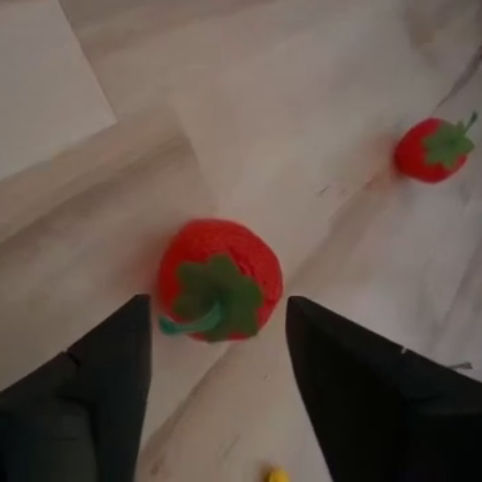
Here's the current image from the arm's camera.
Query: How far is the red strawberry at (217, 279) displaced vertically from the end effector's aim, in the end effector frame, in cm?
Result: up: 0.4
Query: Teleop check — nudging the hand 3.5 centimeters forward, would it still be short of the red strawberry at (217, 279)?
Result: No.
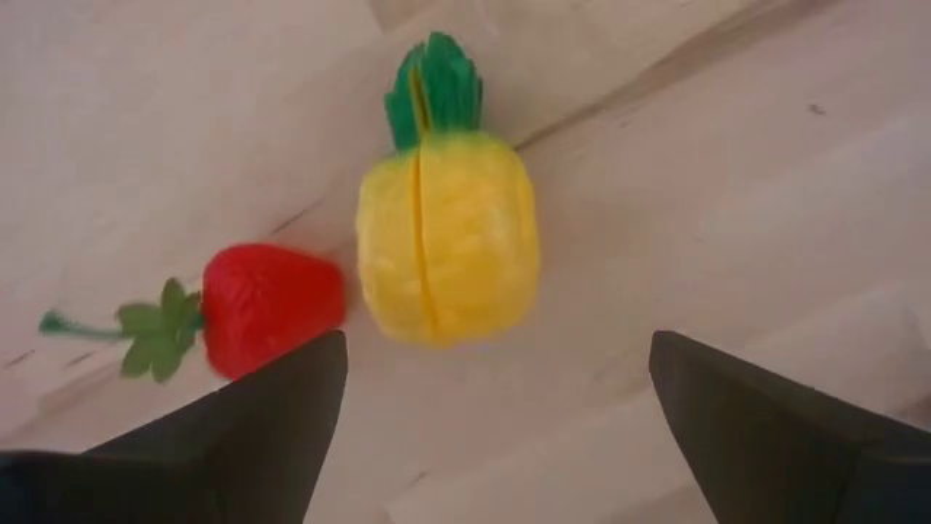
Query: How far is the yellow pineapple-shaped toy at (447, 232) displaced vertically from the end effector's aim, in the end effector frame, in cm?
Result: up: 2.5
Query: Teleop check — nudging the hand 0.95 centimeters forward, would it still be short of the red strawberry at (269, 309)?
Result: Yes.
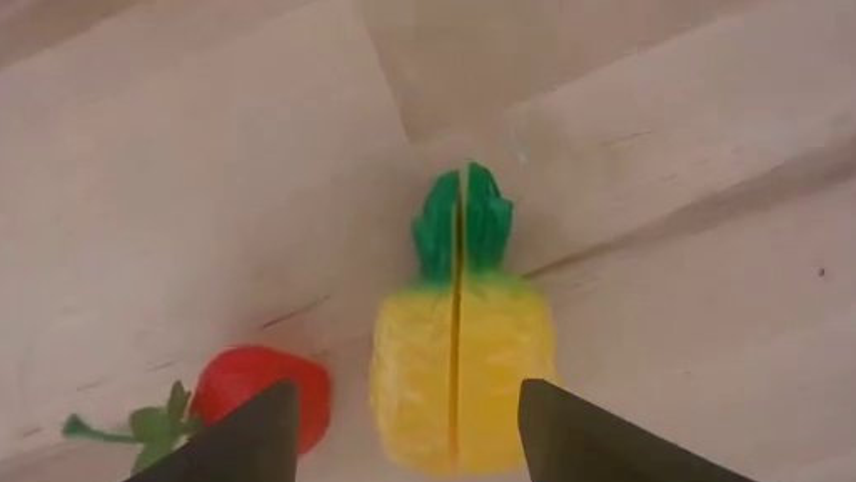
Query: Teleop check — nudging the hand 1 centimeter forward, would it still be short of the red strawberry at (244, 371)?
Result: Yes.
